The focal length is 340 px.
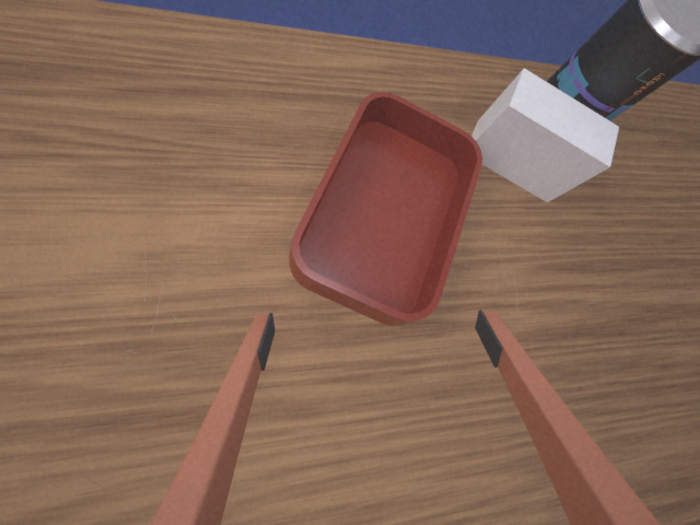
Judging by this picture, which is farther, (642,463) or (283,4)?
(283,4)

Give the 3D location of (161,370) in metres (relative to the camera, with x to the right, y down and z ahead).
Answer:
(-0.118, 0.067, 0.209)

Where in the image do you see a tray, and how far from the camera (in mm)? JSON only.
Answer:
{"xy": [388, 212], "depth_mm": 272}

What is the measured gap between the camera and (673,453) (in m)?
0.275

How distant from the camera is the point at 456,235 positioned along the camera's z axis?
0.246m

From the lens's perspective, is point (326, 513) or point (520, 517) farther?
point (520, 517)

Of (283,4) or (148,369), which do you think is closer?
(148,369)

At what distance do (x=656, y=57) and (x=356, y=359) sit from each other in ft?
0.971

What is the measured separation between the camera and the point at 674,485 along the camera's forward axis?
26.7cm

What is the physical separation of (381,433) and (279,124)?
247mm

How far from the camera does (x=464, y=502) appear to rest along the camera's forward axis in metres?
0.228

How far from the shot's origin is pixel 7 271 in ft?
0.673

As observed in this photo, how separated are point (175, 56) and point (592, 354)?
422mm

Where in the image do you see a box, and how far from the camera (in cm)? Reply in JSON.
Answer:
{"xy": [544, 138], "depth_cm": 26.1}

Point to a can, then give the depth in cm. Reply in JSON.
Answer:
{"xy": [632, 55], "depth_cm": 23.9}

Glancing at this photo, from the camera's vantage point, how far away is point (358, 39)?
0.319 metres

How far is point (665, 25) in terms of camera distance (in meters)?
0.221

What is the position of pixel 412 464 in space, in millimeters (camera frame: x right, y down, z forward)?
(43, 137, 228)

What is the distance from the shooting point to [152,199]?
23.6 centimetres

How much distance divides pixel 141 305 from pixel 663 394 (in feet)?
1.373
